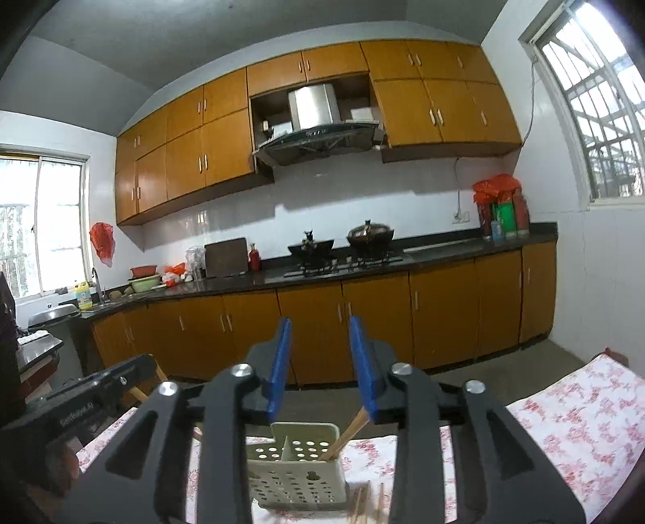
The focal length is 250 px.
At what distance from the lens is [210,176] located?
1580 mm

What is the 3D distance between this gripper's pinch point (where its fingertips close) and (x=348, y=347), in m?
1.337

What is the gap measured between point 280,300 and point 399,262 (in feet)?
2.327

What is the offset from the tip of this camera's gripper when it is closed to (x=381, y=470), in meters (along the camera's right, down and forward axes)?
(0.090, 0.275, 0.137)

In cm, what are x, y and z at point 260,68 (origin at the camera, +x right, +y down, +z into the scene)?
(-46.7, -149.3, 142.8)

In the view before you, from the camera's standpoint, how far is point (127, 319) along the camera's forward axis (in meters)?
1.343

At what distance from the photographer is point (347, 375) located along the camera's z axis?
140.3 cm

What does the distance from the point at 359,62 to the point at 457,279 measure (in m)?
1.619

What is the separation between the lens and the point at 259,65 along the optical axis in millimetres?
1426

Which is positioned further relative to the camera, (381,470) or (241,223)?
(241,223)

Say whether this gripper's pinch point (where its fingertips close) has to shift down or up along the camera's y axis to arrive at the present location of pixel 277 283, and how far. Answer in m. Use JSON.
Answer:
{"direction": "down", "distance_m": 0.080}

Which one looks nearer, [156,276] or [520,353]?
[520,353]

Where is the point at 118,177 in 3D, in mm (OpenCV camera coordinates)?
(-1998, -849, 1725)

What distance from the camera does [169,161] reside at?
5.299ft

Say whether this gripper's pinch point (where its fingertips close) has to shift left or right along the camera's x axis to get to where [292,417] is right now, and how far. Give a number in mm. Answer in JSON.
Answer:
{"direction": "left", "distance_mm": 168}

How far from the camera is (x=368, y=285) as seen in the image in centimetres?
132.4

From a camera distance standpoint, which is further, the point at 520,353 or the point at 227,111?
the point at 227,111

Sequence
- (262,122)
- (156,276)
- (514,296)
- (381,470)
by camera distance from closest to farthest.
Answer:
(381,470) → (514,296) → (262,122) → (156,276)

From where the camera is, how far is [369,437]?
941 millimetres

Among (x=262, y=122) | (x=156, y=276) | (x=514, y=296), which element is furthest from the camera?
(x=156, y=276)

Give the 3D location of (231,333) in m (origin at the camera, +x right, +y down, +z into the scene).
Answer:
(-0.572, 0.448, 1.469)

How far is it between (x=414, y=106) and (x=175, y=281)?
7.760 feet

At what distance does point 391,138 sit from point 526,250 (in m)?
1.118

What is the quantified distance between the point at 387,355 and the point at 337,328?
4.355 feet

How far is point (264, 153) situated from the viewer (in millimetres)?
1522

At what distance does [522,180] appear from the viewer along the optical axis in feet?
4.541

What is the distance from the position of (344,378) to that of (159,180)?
6.743 feet
